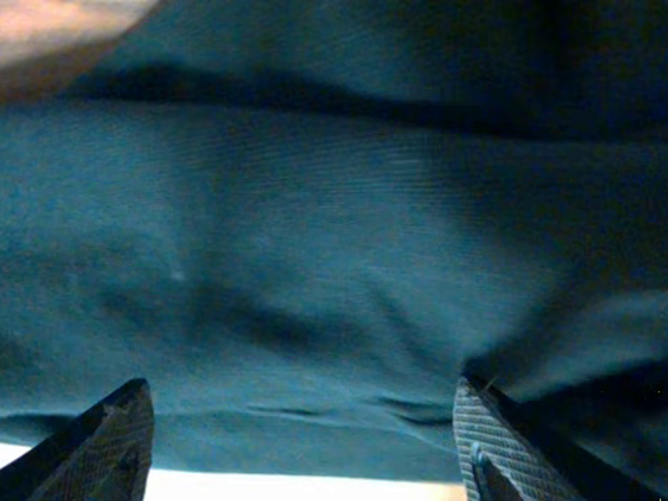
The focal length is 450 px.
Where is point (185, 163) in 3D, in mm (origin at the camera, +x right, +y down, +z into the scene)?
(-32, -19, 95)

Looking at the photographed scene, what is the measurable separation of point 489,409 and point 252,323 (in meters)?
0.057

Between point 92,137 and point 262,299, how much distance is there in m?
0.053

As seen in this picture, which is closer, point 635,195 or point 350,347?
point 635,195

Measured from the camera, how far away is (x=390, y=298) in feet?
0.332

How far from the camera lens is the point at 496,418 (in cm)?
7.8

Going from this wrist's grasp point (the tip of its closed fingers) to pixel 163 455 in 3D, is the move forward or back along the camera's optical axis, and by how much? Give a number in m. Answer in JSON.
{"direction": "forward", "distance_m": 0.081}

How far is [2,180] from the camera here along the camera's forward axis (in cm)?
10.6

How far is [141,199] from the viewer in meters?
0.100

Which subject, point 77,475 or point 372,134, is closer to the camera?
point 77,475

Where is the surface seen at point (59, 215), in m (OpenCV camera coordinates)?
(-0.068, -0.009, 0.107)

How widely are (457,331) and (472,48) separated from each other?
0.059 metres

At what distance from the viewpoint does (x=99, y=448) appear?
0.068 m

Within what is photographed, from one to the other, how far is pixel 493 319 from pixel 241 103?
0.237 feet

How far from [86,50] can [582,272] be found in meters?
0.118

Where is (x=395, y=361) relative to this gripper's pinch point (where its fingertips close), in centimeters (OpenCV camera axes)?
(2.2, -0.8, 1.5)

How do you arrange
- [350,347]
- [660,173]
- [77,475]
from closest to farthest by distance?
1. [77,475]
2. [660,173]
3. [350,347]

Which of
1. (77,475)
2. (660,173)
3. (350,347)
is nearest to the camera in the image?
(77,475)

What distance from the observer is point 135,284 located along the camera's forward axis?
4.43 inches

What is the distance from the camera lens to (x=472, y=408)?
0.290 feet

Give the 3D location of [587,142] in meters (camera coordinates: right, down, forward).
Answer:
(0.051, -0.022, 0.094)

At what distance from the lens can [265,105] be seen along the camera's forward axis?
0.099 metres

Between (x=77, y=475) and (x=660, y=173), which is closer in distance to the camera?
(x=77, y=475)

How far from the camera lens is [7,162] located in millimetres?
104

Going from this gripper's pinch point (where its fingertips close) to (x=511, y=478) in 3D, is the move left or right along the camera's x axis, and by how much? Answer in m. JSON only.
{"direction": "right", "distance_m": 0.036}

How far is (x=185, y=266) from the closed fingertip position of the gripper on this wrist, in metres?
0.044

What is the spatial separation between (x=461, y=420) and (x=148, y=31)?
106 millimetres
